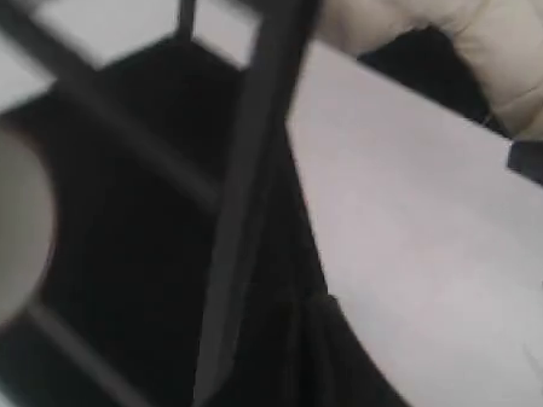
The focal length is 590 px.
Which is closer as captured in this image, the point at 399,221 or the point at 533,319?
the point at 533,319

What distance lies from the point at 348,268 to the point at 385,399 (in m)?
0.500

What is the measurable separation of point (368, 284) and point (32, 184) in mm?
355

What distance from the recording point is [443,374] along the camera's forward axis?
501 mm

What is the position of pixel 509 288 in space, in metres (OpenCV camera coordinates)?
(0.232, 0.082, 0.577)

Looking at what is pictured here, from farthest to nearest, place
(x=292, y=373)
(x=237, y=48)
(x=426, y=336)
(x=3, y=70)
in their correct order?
1. (x=237, y=48)
2. (x=3, y=70)
3. (x=426, y=336)
4. (x=292, y=373)

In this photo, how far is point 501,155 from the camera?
0.733 m

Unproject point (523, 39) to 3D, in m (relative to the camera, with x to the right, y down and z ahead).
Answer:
(0.453, -0.297, 1.051)

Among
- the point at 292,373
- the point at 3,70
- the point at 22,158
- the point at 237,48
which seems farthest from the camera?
the point at 237,48

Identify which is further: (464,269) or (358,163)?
(358,163)

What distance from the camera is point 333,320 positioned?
0.335ft

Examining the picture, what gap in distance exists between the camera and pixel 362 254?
0.589 meters

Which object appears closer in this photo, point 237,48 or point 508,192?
point 508,192

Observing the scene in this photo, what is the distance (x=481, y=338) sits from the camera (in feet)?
1.740

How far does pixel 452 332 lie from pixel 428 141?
28.3 cm

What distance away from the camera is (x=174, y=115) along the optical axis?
0.459m

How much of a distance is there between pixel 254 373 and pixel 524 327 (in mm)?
521

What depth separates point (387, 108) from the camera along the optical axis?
2.564 feet

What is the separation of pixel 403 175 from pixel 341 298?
20.3cm

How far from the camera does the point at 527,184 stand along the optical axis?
2.287 feet

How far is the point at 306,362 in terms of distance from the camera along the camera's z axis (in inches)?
3.57

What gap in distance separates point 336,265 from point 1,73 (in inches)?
18.17

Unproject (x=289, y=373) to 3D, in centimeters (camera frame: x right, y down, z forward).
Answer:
(0.3, 2.4, 8.7)
